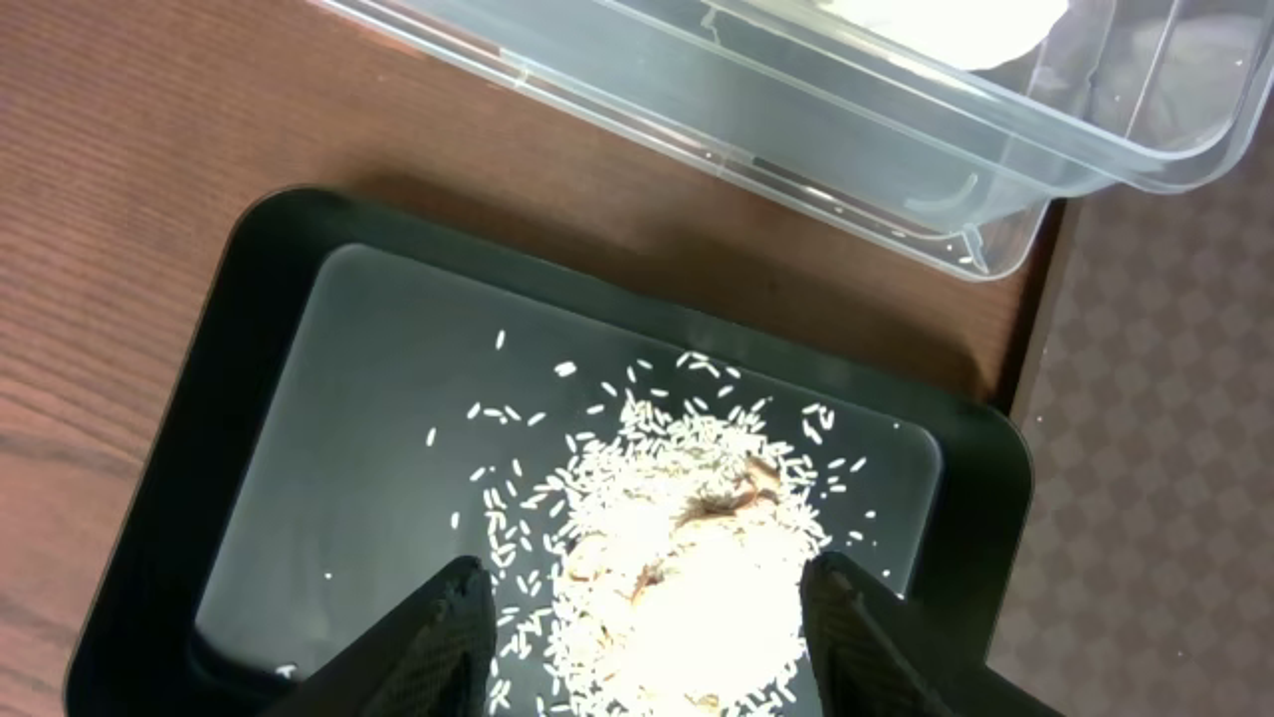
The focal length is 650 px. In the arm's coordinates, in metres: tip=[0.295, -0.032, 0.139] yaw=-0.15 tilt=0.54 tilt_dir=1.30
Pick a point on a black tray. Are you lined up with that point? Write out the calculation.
Black tray: at (289, 530)
Where the gripper would land: (608, 480)
Offset right in the picture ~ -0.116 m
Offset up in the picture ~ -0.021 m
Picture right, in the arm's axes = (cos(yaw), sin(yaw)) = (cos(-0.15), sin(-0.15)) = (0.989, -0.149)
Picture up, in the arm's axes = (-sin(yaw), cos(yaw)) = (0.149, 0.989)
Move = offset right * picture right + offset up * picture up = -0.116 * (0.989, -0.149) + (-0.021) * (0.149, 0.989) = (-0.118, -0.003) m
Target = tip + move = (0.295, -0.032) + (-0.118, -0.003) = (0.177, -0.035) m
Length of the move = sqrt((-0.118)**2 + (-0.003)**2) = 0.118 m
Lined up (within 0.02 m)? 0.118 >= 0.02, so no
